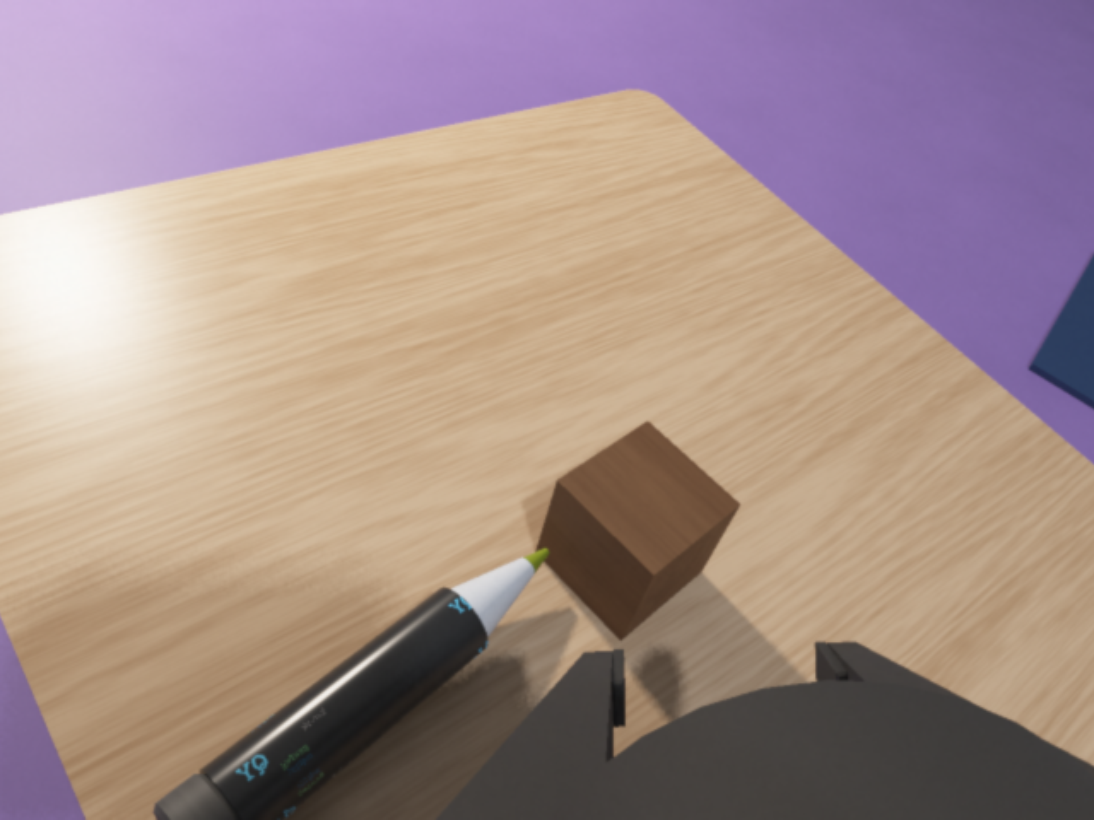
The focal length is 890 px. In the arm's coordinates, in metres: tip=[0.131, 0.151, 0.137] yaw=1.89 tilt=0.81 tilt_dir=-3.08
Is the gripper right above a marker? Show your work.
Marker: pixel (351, 704)
Going straight down, the gripper lands at: (627, 795)
Error right in the image ≈ -0.061 m
Error up in the image ≈ 0.009 m
Image right, in the arm's axes = (cos(yaw), sin(yaw)) = (cos(1.89), sin(1.89)) = (-0.314, 0.949)
Image up, in the arm's axes = (-sin(yaw), cos(yaw)) = (-0.949, -0.314)
Move = error right × image right + error up × image up = -0.061 × (-0.314, 0.949) + 0.009 × (-0.949, -0.314) = (0.011, -0.061) m
Goal = tip + move = (0.131, 0.151) + (0.011, -0.061) = (0.142, 0.090) m
Distance to move = √(0.011² + (-0.061)²) = 0.062 m
Lined up (within 0.02 m)? 0.062 ≥ 0.02, so no
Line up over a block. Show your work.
Block: pixel (633, 527)
Going straight down, the gripper lands at: (627, 795)
Error right in the image ≈ -0.005 m
Error up in the image ≈ 0.048 m
Image right, in the arm's axes = (cos(yaw), sin(yaw)) = (cos(1.89), sin(1.89)) = (-0.314, 0.949)
Image up, in the arm's axes = (-sin(yaw), cos(yaw)) = (-0.949, -0.314)
Move = error right × image right + error up × image up = -0.005 × (-0.314, 0.949) + 0.048 × (-0.949, -0.314) = (-0.044, -0.020) m
Goal = tip + move = (0.131, 0.151) + (-0.044, -0.020) = (0.087, 0.131) m
Distance to move = √((-0.044)² + (-0.020)²) = 0.048 m
Lined up before the move (within 0.02 m)? 0.048 ≥ 0.02, so no
